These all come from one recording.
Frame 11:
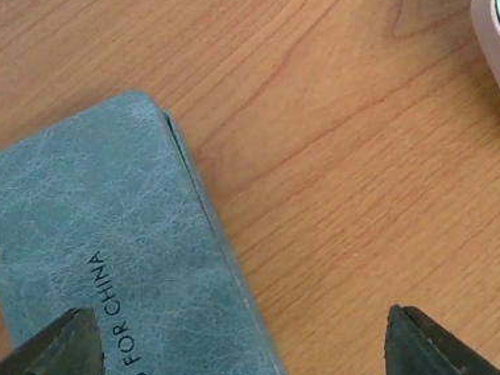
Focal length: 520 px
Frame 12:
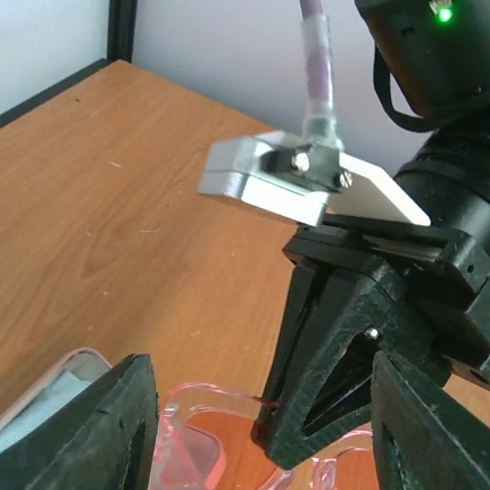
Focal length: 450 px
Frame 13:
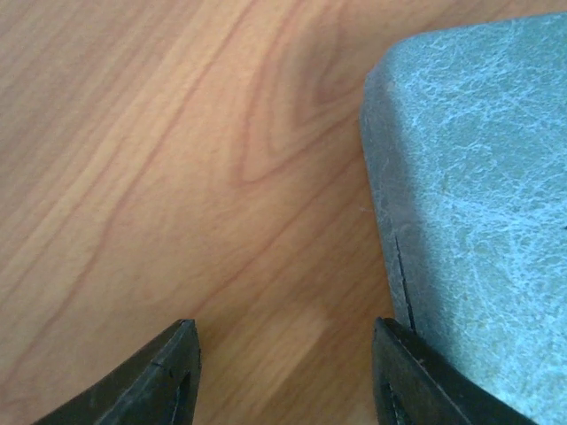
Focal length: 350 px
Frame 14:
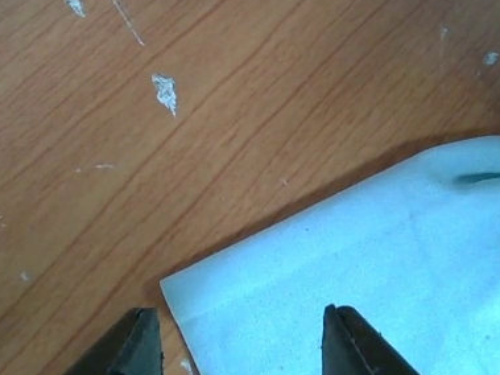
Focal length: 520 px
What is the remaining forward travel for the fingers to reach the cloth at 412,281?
In the pointing direction, the distance still to close between the jaws and the cloth at 412,281 is 5.2 centimetres.
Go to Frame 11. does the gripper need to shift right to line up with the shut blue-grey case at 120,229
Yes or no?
no
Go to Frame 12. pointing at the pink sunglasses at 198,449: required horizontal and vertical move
Getting the TCP in line with the pink sunglasses at 198,449 takes 4.0 centimetres to the left and 17.9 centimetres down.
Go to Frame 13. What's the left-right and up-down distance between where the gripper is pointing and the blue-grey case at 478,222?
For the TCP to aim directly at the blue-grey case at 478,222, the required in-plane correction is 3.9 centimetres to the right and 4.1 centimetres up.
